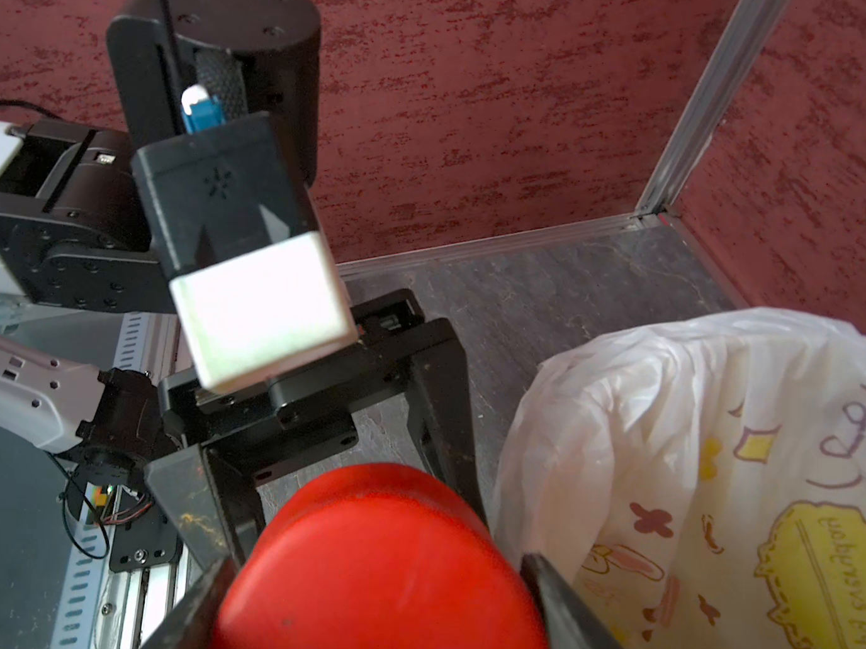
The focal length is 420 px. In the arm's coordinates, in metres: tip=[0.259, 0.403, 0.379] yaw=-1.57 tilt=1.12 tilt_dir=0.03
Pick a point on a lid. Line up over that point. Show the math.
Lid: pixel (383, 614)
Going straight down, the gripper lands at: (374, 586)
Offset right in the picture ≈ 0.003 m
Offset up in the picture ≈ -0.008 m
Picture right, in the arm's axes = (cos(yaw), sin(yaw)) = (cos(-1.57), sin(-1.57)) = (0.001, -1.000)
Picture up, in the arm's axes = (-sin(yaw), cos(yaw)) = (1.000, 0.001)
Move = offset right · picture right + offset up · picture up = 0.003 · (0.001, -1.000) + (-0.008) · (1.000, 0.001) = (-0.008, -0.003) m
Target = tip + move = (0.259, 0.403) + (-0.008, -0.003) = (0.251, 0.400) m
Distance to move = √((-0.008)² + (-0.003)²) = 0.009 m
Lined up already (within 0.02 m)? 0.009 < 0.02, so yes
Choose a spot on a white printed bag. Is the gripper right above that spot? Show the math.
White printed bag: pixel (755, 499)
Going straight down, the gripper lands at: (374, 586)
Offset right in the picture ≈ 0.194 m
Offset up in the picture ≈ 0.060 m
Picture right, in the arm's axes = (cos(yaw), sin(yaw)) = (cos(-1.57), sin(-1.57)) = (0.001, -1.000)
Picture up, in the arm's axes = (-sin(yaw), cos(yaw)) = (1.000, 0.001)
Move = offset right · picture right + offset up · picture up = 0.194 · (0.001, -1.000) + 0.060 · (1.000, 0.001) = (0.060, -0.194) m
Target = tip + move = (0.259, 0.403) + (0.060, -0.194) = (0.319, 0.209) m
Distance to move = √(0.060² + (-0.194)²) = 0.203 m
Lined up (within 0.02 m)? 0.203 ≥ 0.02, so no
